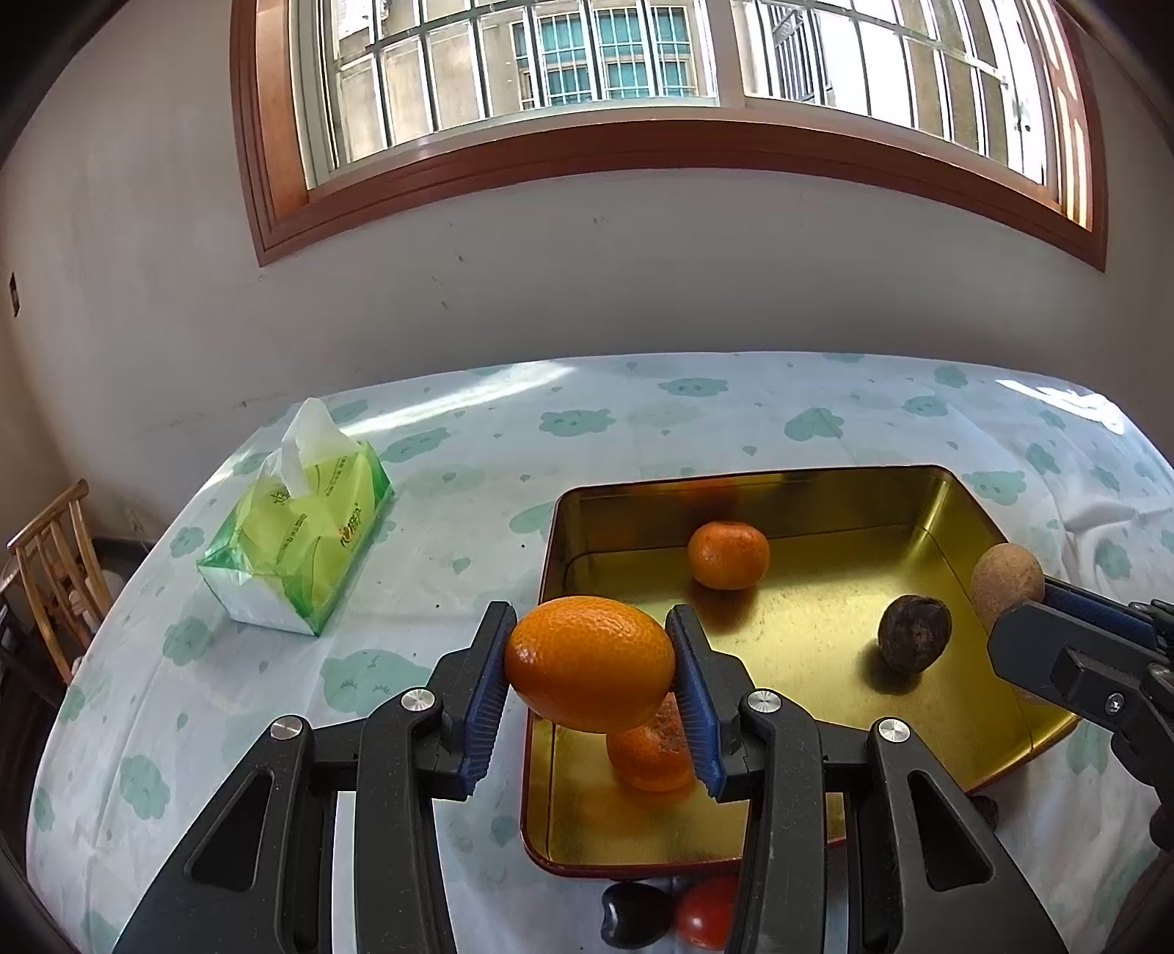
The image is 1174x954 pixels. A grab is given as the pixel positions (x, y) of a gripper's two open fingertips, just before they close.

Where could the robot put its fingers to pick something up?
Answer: [[851, 627], [955, 670]]

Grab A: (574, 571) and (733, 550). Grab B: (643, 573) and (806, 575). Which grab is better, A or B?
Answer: B

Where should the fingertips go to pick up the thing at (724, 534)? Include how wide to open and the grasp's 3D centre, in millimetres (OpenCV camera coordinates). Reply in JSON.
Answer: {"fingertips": [[674, 569], [777, 580]], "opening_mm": 55, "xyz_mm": [71, 40, 225]}

